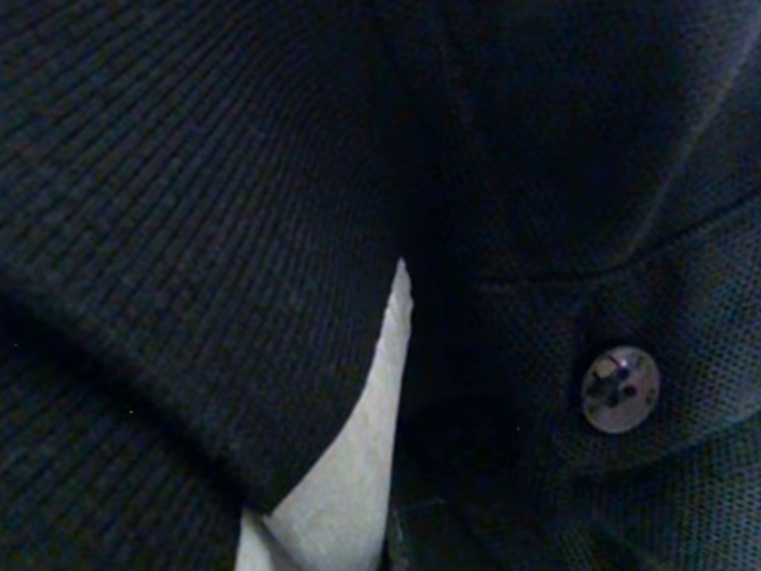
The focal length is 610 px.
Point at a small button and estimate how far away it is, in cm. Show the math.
Position in the image: (620, 391)
Opposite edges: (621, 346), (621, 432)
Span in the image = 432 - 346 = 86 px
Actual span: about 1.3 cm
Depth = focal length * actual span / span in the image = 610 * 1.3 / 86 = 9.2 cm
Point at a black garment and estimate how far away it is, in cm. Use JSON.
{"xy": [110, 125], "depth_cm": 5.8}
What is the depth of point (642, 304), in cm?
9.1
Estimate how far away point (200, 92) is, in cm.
6.5
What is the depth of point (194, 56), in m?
0.065
